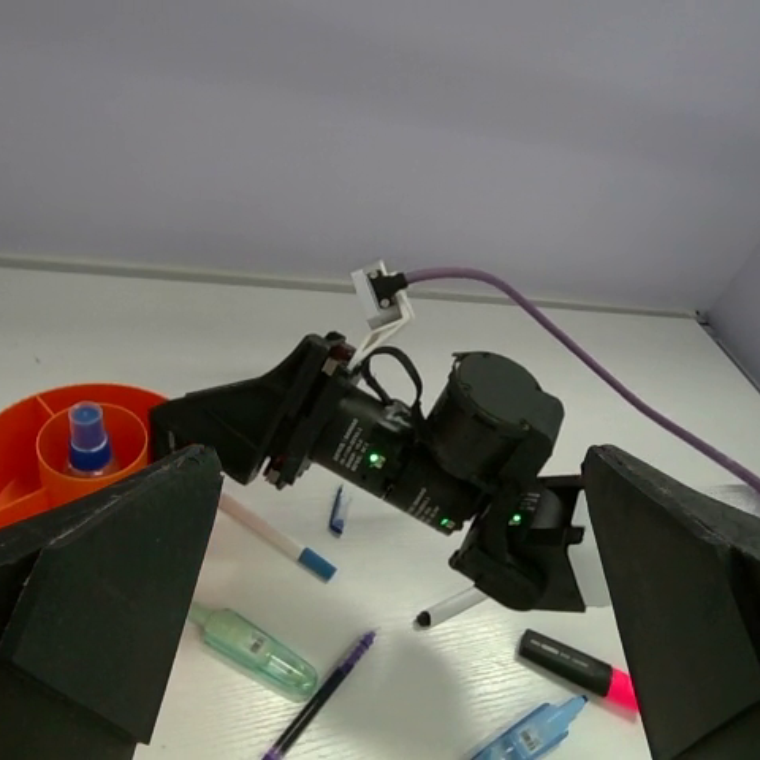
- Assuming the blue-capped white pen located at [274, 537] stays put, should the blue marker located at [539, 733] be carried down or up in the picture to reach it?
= up
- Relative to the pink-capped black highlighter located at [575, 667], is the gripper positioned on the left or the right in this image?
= left
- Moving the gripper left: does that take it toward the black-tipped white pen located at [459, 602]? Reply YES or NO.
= NO
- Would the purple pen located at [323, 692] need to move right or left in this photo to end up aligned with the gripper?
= right
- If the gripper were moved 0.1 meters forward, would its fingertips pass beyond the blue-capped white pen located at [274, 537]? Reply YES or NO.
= NO
